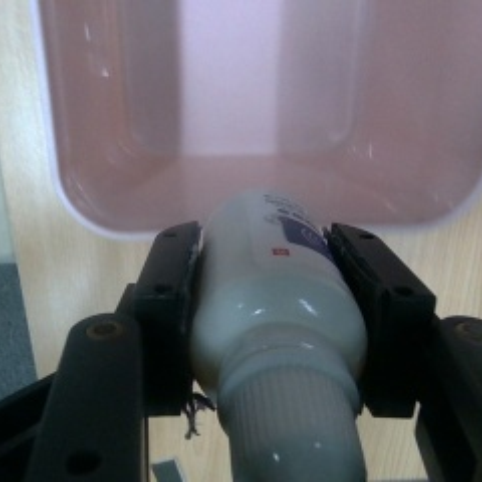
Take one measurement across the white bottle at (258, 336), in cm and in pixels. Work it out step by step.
Actual size ≈ 2.9 cm
Opposite edges: (191, 336), (364, 338)
Size in pixels = √((364 - 191)² + (338 - 336)²) = 173 px
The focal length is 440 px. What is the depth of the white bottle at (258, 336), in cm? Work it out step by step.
Depth = focal length × actual size / size in pixels = 440 × 2.9 / 173 = 7.4 cm
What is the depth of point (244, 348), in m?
0.066
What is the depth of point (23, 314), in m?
0.985
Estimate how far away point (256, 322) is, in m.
0.070
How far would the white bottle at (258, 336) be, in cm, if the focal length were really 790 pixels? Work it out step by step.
Depth = focal length × actual size / size in pixels = 790 × 2.9 / 173 = 13.2 cm
